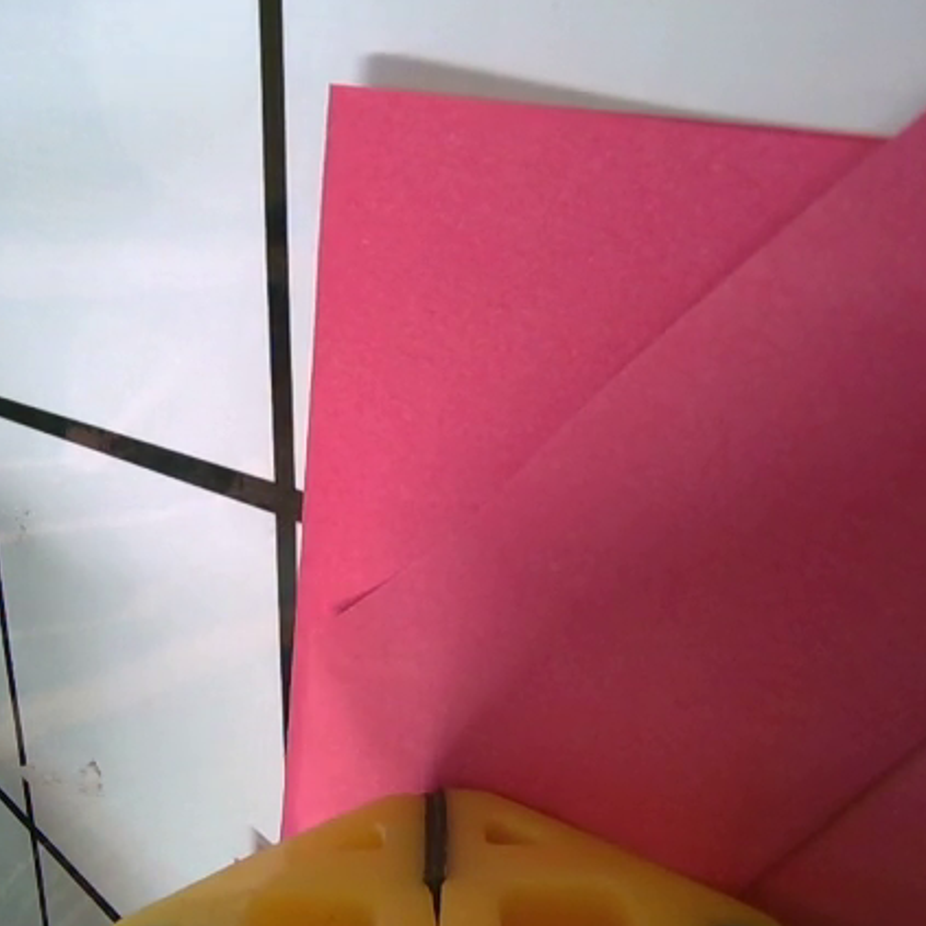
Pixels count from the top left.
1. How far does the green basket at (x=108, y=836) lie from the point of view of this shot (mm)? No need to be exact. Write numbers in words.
no green basket in view
2. Do you have the layered paper in sight? (Y/N)
Y
